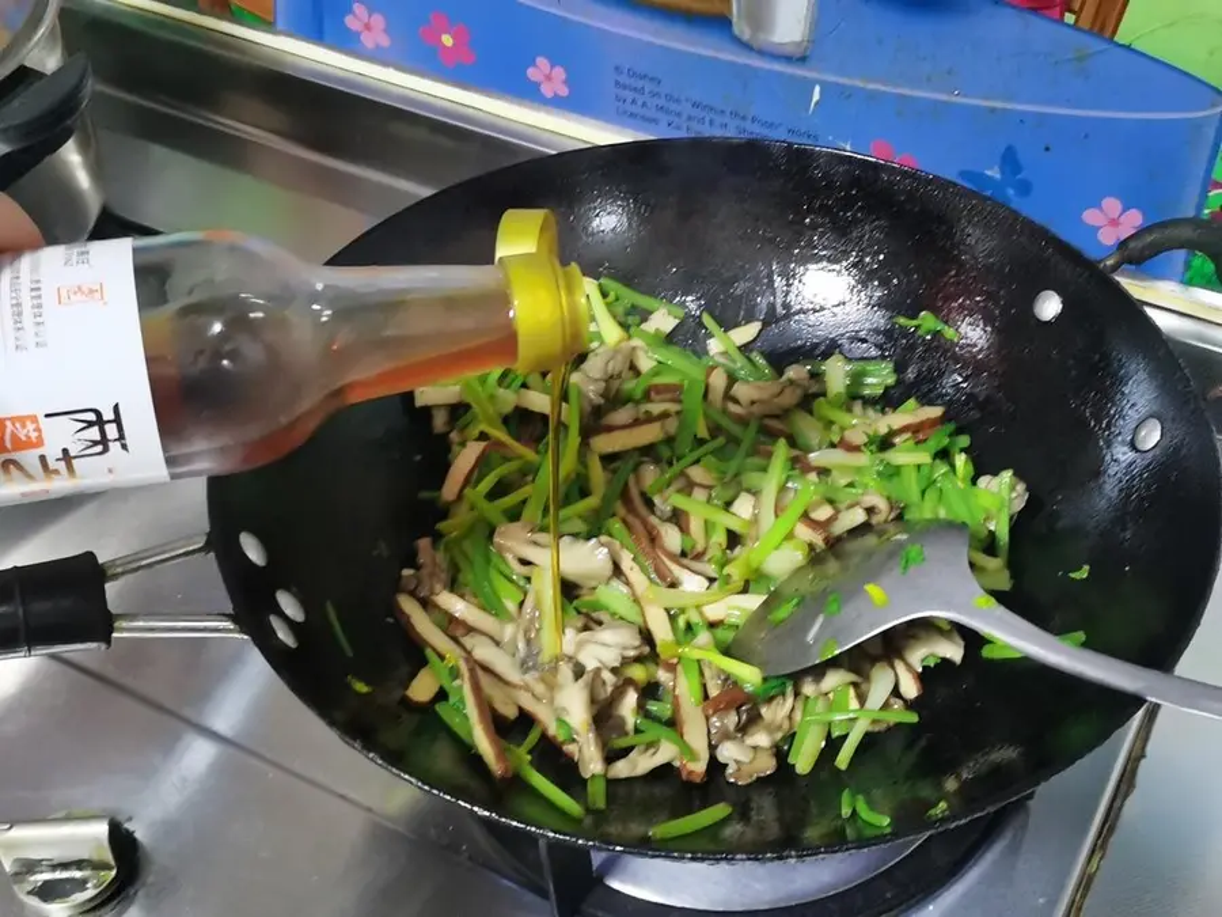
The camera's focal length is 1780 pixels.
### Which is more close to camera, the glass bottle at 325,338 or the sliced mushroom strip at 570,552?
It looks like the glass bottle is nearer.

